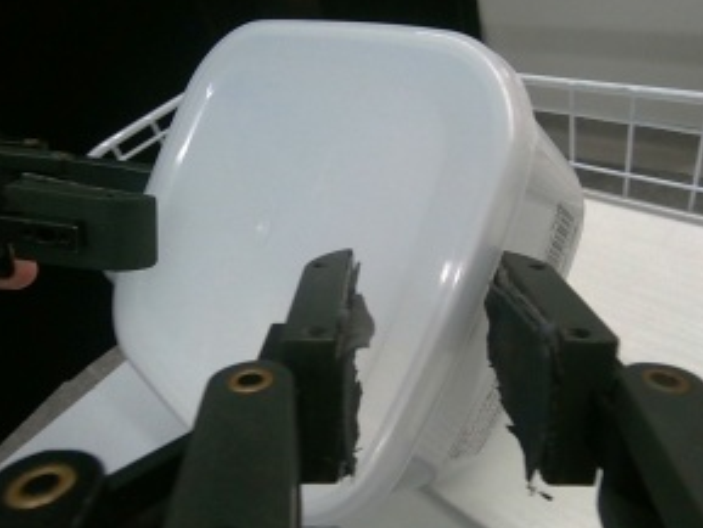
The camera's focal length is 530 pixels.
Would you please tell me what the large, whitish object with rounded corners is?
It looks like a plastic tub or container.

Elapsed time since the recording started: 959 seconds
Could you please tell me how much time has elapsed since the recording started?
959 seconds

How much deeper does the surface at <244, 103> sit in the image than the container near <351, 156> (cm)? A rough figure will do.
Around 3 cm.

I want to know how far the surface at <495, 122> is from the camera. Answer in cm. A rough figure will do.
Around 13 cm.

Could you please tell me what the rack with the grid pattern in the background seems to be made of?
It seems to be made of white-coated metal wire.

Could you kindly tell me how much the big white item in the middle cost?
I'm sorry, but its price can't be told from the photo.

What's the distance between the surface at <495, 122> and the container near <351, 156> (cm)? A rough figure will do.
Around 6 cm.

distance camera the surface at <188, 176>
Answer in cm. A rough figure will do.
Around 22 cm.

